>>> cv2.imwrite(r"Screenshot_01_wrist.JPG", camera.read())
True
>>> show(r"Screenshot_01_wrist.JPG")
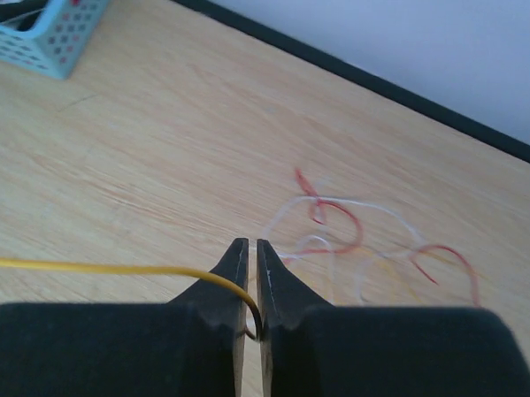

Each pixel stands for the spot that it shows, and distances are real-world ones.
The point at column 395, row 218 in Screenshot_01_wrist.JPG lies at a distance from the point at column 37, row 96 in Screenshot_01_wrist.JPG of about 16.2 inches.
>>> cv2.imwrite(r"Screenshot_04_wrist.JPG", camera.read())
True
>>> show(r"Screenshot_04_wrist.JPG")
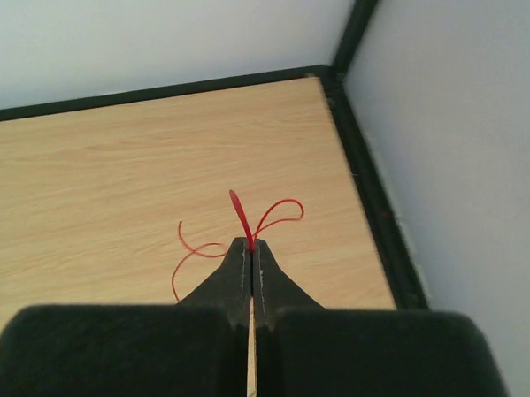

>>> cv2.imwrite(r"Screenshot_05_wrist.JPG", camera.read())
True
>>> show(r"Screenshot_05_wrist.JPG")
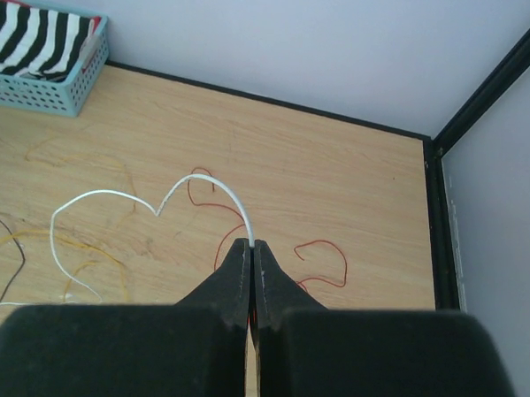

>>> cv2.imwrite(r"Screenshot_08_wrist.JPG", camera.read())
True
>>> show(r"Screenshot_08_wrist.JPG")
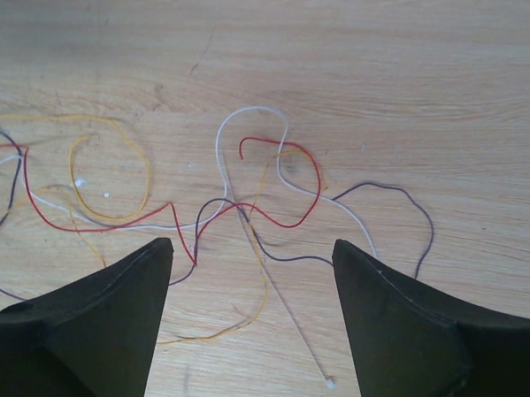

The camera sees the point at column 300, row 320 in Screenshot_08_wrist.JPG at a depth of 12.7 inches.
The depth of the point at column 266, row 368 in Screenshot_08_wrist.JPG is 12.6 inches.
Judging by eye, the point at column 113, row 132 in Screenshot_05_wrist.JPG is 24.3 inches from the camera.
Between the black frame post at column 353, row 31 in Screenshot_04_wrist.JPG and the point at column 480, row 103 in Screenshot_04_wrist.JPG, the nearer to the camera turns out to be the point at column 480, row 103 in Screenshot_04_wrist.JPG.
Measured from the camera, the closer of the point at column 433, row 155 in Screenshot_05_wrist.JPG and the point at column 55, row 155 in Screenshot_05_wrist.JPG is the point at column 55, row 155 in Screenshot_05_wrist.JPG.
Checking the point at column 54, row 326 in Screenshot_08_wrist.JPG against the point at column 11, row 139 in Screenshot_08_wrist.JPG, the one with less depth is the point at column 54, row 326 in Screenshot_08_wrist.JPG.
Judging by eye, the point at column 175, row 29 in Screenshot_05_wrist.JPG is 25.8 inches from the camera.
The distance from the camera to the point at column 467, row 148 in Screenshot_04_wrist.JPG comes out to 15.8 inches.
